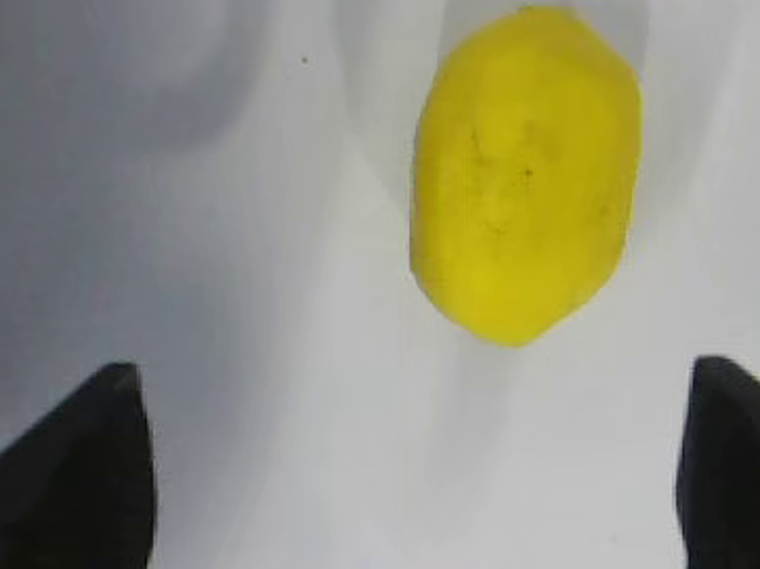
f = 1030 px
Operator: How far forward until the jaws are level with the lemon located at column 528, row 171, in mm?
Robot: 79
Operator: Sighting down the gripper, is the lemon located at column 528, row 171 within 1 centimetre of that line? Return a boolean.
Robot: false
